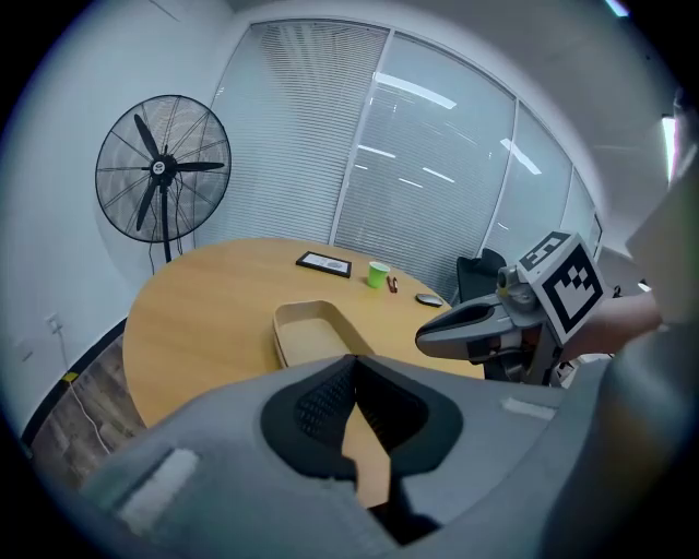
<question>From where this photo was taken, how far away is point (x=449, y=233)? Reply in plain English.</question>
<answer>The estimated depth of point (x=449, y=233) from the camera is 1.023 metres.</answer>
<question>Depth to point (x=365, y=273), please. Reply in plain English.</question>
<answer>The depth of point (x=365, y=273) is 0.671 metres.</answer>
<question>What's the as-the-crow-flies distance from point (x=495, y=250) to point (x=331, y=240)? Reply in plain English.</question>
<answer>A straight line from point (x=495, y=250) to point (x=331, y=240) would be 1.279 metres long.</answer>
